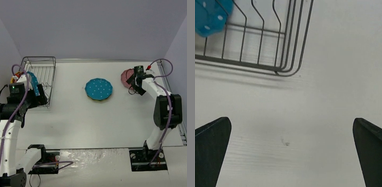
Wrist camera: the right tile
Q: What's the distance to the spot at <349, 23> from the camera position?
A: about 0.400 metres
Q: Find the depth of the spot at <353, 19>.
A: about 0.400 metres
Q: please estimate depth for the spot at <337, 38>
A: about 0.397 metres
